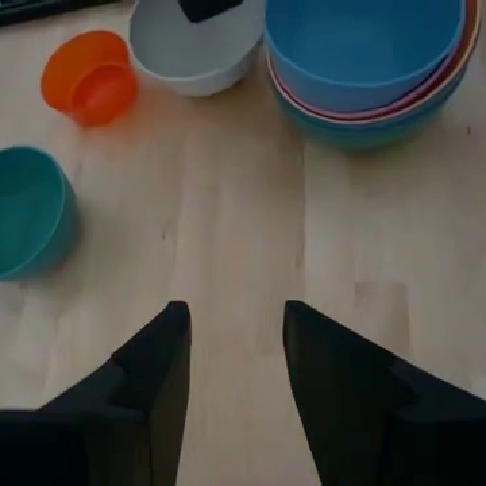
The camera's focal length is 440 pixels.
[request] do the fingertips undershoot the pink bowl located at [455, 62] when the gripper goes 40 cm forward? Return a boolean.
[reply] False
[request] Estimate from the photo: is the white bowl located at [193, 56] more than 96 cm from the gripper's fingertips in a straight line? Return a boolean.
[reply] False
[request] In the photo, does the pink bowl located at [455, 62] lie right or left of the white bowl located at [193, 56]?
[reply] right
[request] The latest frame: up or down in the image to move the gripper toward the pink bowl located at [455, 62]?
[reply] up
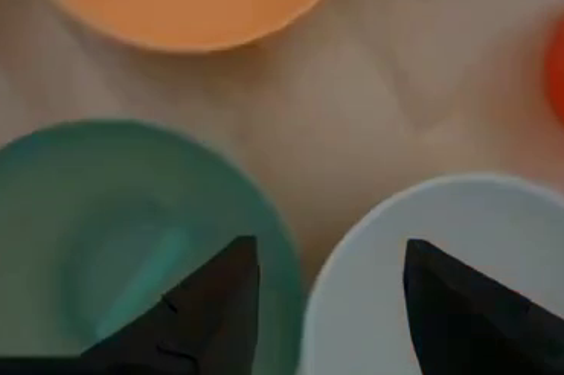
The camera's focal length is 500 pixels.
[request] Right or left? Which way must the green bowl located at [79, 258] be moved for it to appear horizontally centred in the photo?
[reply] right
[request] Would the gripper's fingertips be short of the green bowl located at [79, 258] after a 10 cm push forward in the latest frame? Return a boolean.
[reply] True
